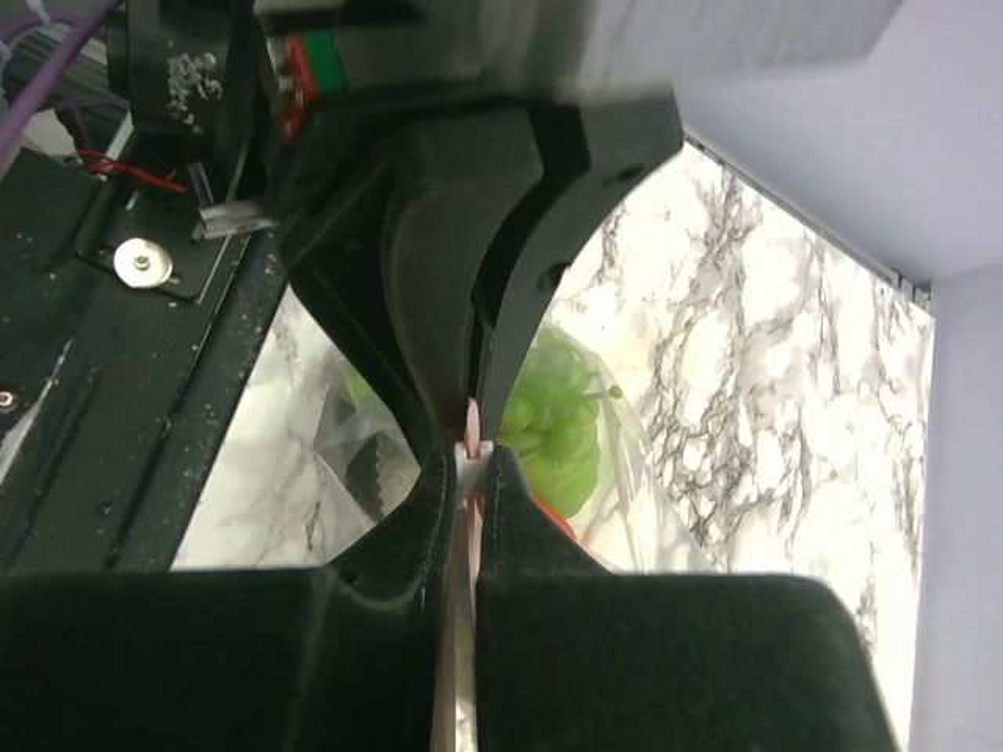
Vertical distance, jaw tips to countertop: 10.6 in
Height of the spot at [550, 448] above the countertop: 3.7 in
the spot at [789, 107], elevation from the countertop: 2.1 in
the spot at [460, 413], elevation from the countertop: 10.5 in
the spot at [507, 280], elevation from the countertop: 11.8 in
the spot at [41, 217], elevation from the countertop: 0.0 in
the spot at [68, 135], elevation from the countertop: 0.0 in
